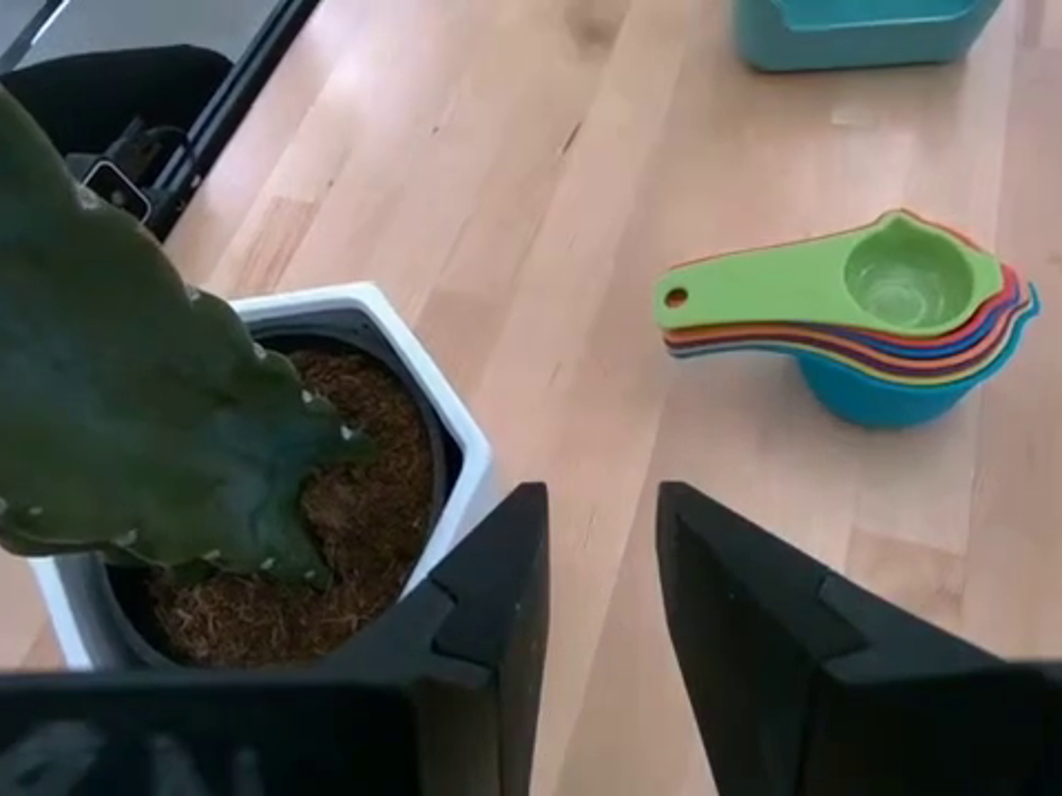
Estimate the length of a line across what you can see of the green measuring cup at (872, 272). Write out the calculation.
Physical size: about 12.2 cm
Edges: (681, 266), (1001, 277)
Apparent size = sqrt((1001 - 681)^2 + (277 - 266)^2) = 320 px
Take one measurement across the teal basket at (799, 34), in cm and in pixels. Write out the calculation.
Physical size: about 13.3 cm
Edges: (735, 36), (976, 36)
Apparent size = 976 - 735 = 241 px
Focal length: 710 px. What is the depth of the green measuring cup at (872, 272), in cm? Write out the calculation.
Depth = focal length * physical size / apparent size = 710 * 12.2 / 320 = 27.1 cm
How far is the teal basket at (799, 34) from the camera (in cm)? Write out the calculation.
Depth = focal length * physical size / apparent size = 710 * 13.3 / 241 = 39.2 cm
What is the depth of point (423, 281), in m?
0.401
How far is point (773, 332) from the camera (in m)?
0.290
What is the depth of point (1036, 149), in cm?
38.4
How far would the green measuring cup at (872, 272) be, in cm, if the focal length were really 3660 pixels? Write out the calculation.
Depth = focal length * physical size / apparent size = 3660 * 12.2 / 320 = 139.5 cm
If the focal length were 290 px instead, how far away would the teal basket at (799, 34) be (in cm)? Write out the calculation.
Depth = focal length * physical size / apparent size = 290 * 13.3 / 241 = 16.0 cm
